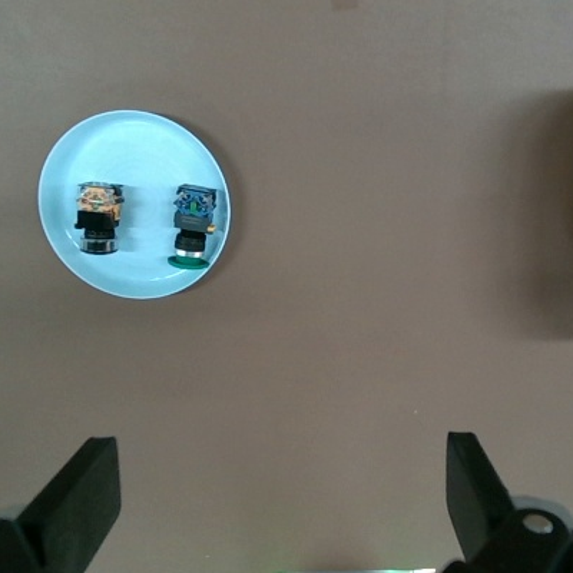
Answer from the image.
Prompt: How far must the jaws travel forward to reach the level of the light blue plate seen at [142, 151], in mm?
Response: 381 millimetres

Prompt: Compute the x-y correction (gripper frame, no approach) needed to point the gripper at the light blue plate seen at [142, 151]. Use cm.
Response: Left: 16.3 centimetres and up: 11.1 centimetres

